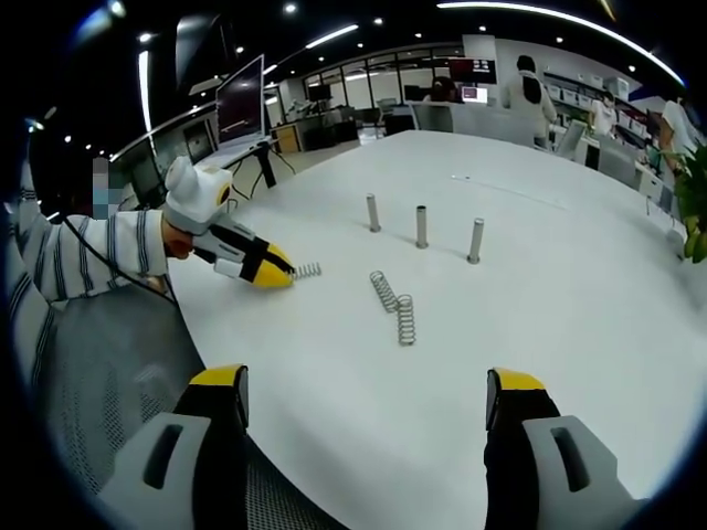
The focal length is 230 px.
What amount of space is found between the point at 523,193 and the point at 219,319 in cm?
59.5

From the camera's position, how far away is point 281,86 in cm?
439.1

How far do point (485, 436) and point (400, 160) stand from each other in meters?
0.67

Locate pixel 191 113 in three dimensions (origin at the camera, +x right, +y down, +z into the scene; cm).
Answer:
(-419.0, -383.9, 356.5)

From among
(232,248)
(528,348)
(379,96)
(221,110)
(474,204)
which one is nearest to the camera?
(528,348)

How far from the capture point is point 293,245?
1.185 feet

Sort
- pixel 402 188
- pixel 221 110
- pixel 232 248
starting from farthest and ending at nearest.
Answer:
1. pixel 221 110
2. pixel 402 188
3. pixel 232 248

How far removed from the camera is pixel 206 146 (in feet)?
13.65

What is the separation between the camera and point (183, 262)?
39.9 cm

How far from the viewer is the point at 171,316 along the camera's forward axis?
0.27 m

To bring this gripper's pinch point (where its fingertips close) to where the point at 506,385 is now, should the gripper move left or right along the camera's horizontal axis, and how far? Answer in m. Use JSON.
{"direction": "right", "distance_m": 0.060}

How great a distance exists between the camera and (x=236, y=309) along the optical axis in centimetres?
27.2

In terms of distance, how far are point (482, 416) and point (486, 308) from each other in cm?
11.4

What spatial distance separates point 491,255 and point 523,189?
28.5cm

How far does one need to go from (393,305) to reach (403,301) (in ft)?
0.04

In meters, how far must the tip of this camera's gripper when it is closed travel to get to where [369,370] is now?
0.07

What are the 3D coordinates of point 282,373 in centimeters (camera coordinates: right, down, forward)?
(-7.7, 9.9, 19.8)

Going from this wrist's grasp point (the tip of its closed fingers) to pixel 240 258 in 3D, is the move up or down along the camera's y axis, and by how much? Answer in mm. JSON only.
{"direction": "up", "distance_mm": 74}

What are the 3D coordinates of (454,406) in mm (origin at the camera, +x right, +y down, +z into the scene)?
(73, 109, 153)

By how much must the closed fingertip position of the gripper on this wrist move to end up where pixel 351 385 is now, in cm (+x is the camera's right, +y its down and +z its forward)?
(-1.4, 3.7, 5.8)

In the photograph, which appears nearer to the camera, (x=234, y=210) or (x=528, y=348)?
(x=528, y=348)

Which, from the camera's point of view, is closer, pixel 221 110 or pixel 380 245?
pixel 380 245

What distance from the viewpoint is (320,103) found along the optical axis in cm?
423.1

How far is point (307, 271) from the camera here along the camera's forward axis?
306 millimetres

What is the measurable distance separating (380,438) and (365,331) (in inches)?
4.14

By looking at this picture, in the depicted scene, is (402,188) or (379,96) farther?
(379,96)

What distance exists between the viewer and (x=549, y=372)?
0.15 m
